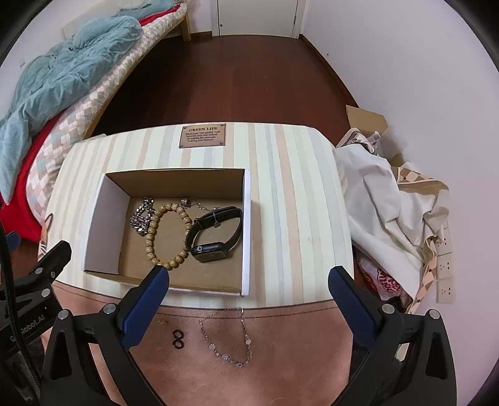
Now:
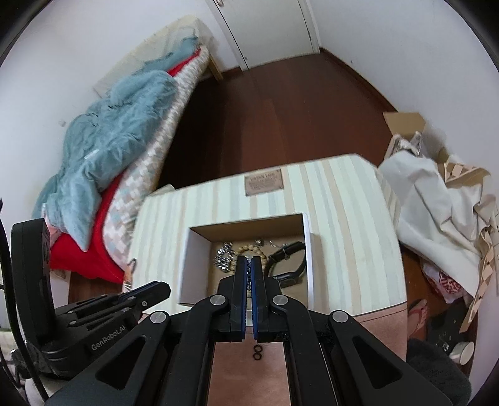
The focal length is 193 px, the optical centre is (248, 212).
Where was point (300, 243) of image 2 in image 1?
[235, 209]
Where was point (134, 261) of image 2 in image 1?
[51, 216]
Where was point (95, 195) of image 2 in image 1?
[26, 138]
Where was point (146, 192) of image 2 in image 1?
[77, 139]
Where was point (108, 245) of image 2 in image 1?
[29, 196]
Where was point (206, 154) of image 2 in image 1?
[150, 110]
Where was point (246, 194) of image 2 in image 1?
[180, 146]
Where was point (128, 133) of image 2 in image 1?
[76, 72]
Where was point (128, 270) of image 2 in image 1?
[44, 228]
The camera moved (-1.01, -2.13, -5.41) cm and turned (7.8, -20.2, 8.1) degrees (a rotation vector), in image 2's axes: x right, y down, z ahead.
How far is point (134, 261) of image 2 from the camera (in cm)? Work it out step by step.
Same point in image 1: (51, 216)
Lens distortion: too large to triangulate
Estimated depth ≈ 40.1 cm
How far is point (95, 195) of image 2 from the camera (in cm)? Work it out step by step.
Same point in image 1: (26, 138)
Lens distortion: too large to triangulate
Estimated depth ≈ 45.0 cm
